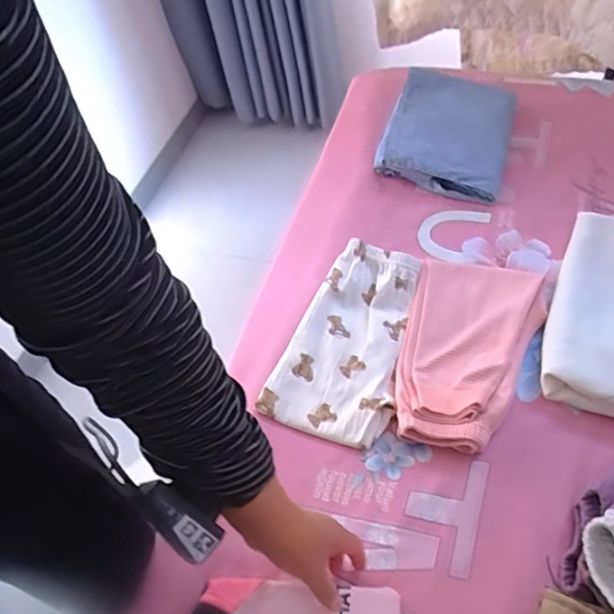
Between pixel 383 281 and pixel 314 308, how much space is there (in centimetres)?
9.6

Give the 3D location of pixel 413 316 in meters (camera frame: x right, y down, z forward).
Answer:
(0.137, 0.014, 0.693)

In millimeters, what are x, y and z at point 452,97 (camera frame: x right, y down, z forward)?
(239, -335, 916)

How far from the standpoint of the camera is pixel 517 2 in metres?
1.15

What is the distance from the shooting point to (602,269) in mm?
666

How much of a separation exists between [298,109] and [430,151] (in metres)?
0.90

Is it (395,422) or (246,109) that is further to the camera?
(246,109)

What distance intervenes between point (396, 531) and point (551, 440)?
199 mm

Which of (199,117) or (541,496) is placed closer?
(541,496)

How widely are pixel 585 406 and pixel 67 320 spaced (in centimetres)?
52.6

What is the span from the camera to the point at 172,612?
51.4 centimetres

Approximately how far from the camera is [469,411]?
0.57 m

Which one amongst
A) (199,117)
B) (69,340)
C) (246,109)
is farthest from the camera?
(199,117)

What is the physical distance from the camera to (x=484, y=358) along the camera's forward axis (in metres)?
0.63

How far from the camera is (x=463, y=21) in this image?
4.089 ft

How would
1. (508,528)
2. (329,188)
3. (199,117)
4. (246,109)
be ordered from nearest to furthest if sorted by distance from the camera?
(508,528) → (329,188) → (246,109) → (199,117)

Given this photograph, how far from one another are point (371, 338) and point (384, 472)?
17.2 centimetres

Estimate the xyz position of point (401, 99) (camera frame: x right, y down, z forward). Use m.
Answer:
(0.158, -0.335, 0.934)

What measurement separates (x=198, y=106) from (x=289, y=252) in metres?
1.28

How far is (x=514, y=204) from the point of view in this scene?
31.56 inches

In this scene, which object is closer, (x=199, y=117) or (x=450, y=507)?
(x=450, y=507)

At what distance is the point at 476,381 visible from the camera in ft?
1.99

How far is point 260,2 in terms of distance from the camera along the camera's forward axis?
1474 mm
